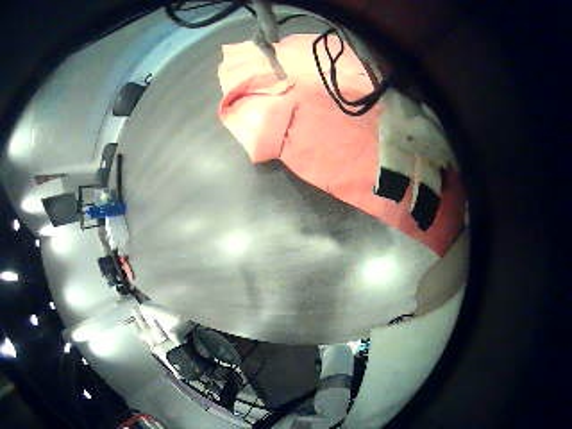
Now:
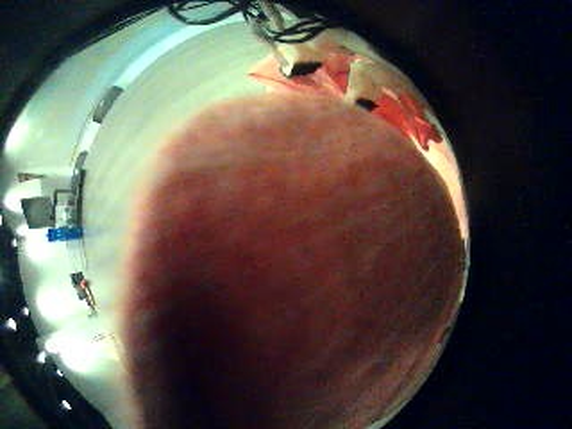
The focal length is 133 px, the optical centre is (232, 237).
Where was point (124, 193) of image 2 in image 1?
[196, 153]
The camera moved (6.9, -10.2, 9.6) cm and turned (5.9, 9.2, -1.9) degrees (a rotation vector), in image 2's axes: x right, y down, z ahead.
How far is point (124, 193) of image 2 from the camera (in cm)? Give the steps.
Same point in image 1: (196, 153)
Lens distortion: too large to triangulate
Estimated depth: about 19.4 cm
